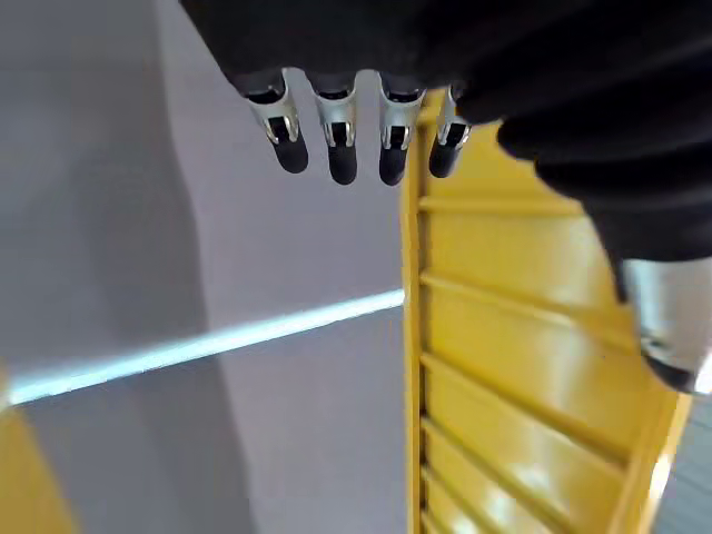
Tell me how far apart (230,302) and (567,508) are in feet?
1.951

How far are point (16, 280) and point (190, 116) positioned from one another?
0.341m

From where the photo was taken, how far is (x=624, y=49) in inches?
1.78

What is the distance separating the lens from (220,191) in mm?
579

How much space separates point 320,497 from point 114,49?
935 millimetres

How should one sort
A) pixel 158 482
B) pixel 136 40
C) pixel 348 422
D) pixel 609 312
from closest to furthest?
1. pixel 609 312
2. pixel 136 40
3. pixel 158 482
4. pixel 348 422

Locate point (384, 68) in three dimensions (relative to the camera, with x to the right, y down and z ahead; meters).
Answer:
(0.004, -0.039, 0.062)

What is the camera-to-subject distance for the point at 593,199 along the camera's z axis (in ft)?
0.226

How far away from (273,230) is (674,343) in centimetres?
60.8

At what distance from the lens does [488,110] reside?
6.1 centimetres

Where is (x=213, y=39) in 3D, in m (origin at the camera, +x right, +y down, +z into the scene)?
(-0.028, -0.046, 0.064)

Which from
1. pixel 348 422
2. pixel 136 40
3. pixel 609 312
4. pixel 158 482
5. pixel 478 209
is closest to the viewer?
pixel 609 312

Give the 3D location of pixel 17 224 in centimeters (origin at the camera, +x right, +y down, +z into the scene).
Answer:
(-47.4, -8.6, 47.0)

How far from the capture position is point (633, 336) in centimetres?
11.6

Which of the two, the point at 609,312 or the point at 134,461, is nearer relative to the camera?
the point at 609,312

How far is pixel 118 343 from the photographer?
55.6 centimetres

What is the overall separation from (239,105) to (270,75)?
57.8 centimetres

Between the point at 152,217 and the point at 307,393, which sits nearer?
the point at 152,217

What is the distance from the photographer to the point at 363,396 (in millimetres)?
820

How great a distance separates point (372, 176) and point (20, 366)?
0.648 m

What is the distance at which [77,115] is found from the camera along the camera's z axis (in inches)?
18.79

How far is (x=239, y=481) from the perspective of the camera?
27.95 inches
